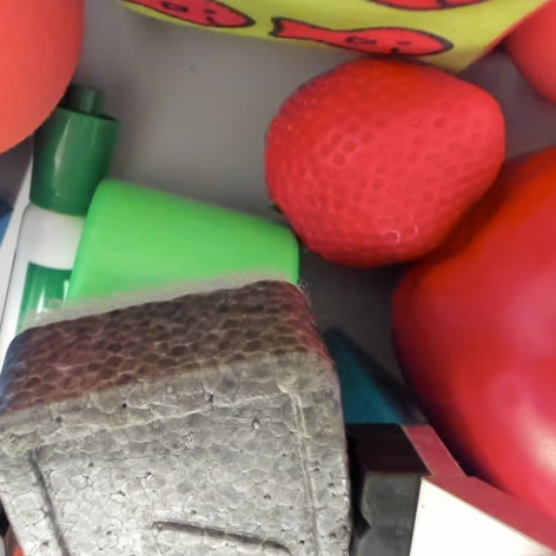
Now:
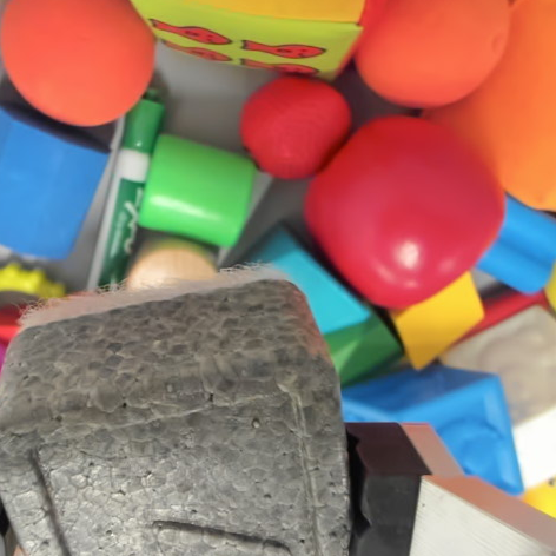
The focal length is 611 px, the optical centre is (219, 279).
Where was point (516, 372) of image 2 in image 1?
out of view
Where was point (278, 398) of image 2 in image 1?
moved
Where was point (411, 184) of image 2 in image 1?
out of view
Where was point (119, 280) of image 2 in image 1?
hidden
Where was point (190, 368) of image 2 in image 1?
moved
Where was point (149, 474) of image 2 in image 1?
moved
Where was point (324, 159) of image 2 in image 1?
[448, 237]
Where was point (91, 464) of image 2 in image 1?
moved
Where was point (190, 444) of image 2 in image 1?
moved
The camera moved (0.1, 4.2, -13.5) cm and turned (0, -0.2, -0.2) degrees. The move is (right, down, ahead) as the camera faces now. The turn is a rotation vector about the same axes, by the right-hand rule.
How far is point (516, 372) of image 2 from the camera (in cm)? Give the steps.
In image 1: out of view, so can't triangulate
Depth by eye ≈ 28.0 cm
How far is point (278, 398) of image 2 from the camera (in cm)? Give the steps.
In image 1: it moved, so can't triangulate
Depth by eye ≈ 8.6 cm
